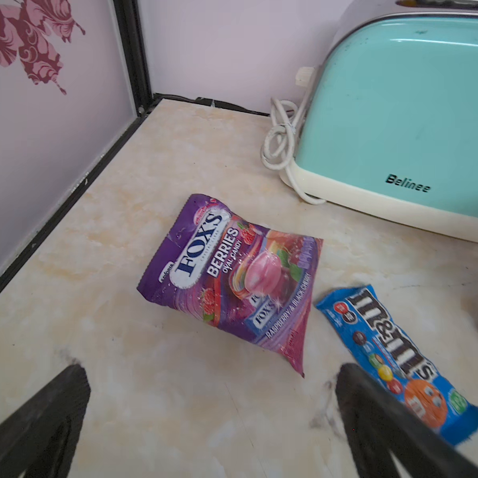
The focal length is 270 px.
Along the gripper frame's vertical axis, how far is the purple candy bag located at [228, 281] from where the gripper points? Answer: down: 6.5 cm
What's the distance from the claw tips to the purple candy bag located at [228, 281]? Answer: 15.6 cm
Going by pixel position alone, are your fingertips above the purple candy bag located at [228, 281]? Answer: no
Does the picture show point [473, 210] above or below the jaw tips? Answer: above
